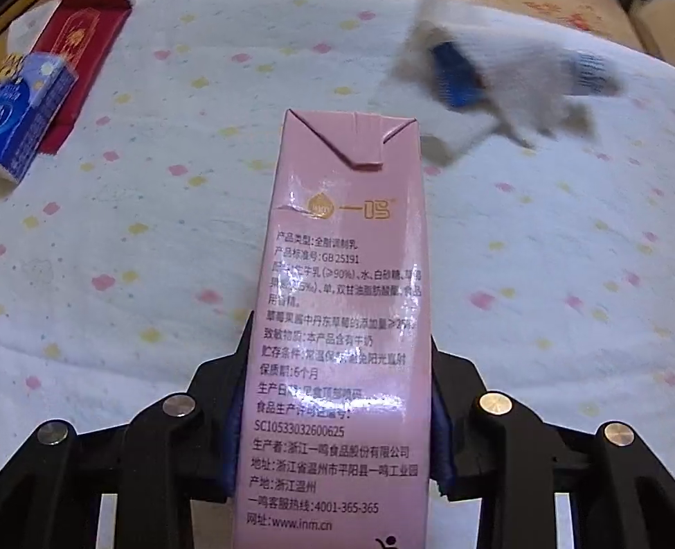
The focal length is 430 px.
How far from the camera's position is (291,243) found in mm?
96

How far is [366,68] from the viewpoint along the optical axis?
0.211 m

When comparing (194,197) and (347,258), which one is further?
(194,197)

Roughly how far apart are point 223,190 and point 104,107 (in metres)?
0.091

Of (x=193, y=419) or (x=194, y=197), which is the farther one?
(x=194, y=197)

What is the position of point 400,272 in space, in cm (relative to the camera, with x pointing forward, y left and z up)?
(9.4, -1.4, 0.0)

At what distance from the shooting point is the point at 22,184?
17.0 cm

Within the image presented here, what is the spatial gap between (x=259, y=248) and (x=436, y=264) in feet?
0.239

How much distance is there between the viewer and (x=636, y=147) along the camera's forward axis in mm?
218

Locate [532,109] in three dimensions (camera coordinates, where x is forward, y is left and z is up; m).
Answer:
(0.197, -0.104, 0.084)

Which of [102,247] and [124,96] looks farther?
[124,96]

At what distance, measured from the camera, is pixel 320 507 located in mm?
75

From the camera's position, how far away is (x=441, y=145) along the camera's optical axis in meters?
0.197

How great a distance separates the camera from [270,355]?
3.42 inches

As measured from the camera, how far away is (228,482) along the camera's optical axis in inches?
2.79

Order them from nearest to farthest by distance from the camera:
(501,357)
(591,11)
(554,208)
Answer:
(501,357) < (554,208) < (591,11)

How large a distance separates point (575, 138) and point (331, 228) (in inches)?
7.68

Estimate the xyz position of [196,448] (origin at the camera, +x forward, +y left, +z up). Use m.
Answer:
(0.072, 0.026, -0.033)

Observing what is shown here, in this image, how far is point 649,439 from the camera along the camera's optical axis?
0.480ft

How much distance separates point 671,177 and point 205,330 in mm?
288

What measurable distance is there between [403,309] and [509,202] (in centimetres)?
12.6

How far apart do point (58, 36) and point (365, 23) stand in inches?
7.54

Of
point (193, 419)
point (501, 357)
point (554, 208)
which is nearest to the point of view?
point (193, 419)
